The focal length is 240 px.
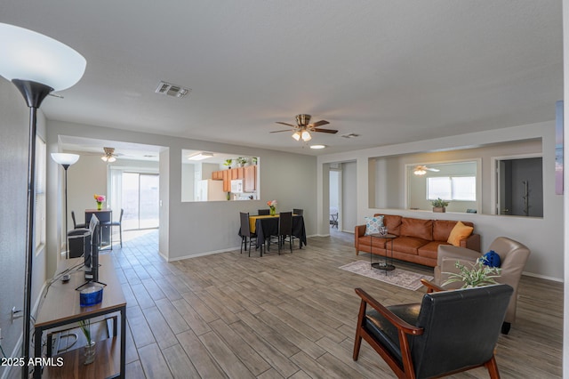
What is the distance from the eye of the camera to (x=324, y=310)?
2.88 meters

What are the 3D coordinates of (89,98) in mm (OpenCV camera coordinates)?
(-2330, -1088, 2896)

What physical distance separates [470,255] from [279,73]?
3271 mm

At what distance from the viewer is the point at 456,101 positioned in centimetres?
300

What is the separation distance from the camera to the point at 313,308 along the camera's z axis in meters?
2.95

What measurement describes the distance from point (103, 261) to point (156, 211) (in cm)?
719

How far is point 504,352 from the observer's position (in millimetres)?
2148

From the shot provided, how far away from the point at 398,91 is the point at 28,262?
126 inches

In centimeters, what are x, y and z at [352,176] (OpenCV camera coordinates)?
(235, -45, 838)

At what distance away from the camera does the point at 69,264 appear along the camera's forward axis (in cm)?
252

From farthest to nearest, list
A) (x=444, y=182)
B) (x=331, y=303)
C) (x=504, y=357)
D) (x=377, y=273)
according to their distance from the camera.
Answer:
(x=444, y=182)
(x=377, y=273)
(x=331, y=303)
(x=504, y=357)

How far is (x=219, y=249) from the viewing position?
5.57 m

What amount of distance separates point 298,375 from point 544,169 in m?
4.97

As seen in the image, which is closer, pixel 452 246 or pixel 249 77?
pixel 249 77

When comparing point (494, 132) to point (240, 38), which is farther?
point (494, 132)

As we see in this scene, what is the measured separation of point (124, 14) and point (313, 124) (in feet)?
8.24

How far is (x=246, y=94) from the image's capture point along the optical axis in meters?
2.78

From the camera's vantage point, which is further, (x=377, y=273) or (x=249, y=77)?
(x=377, y=273)

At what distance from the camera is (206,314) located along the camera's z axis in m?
2.82

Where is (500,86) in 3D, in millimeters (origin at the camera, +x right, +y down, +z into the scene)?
(2293, -1092, 2580)

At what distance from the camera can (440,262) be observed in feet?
10.9

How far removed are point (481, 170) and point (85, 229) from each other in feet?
25.6

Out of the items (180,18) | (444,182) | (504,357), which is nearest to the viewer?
(180,18)
